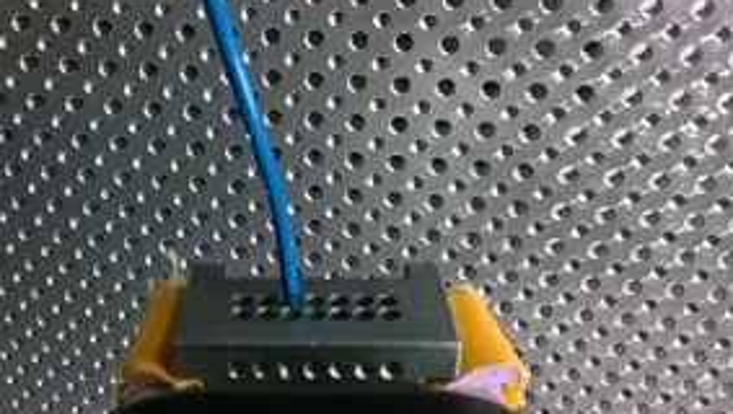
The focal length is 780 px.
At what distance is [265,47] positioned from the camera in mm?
354

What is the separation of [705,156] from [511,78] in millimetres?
95

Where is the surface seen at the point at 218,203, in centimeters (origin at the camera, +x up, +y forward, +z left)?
(0.2, 40.2, 7.7)

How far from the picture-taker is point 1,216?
1.362 feet

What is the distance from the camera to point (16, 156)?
394 millimetres

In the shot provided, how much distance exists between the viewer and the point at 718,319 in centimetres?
40.8

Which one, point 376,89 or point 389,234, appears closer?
point 376,89

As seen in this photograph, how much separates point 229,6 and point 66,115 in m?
0.105

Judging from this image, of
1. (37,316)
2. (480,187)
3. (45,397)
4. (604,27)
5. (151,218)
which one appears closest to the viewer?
(604,27)

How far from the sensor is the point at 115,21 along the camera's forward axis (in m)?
0.353

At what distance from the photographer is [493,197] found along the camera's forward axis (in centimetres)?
38.4

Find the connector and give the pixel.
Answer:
(314,332)

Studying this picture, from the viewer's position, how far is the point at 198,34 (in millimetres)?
353

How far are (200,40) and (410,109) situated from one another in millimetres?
102

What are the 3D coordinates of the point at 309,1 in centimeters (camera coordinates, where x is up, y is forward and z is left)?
(9.1, 34.3, 2.5)

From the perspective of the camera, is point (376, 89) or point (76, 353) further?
point (76, 353)

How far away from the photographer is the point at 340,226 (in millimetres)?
399

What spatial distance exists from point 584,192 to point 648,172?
29 mm
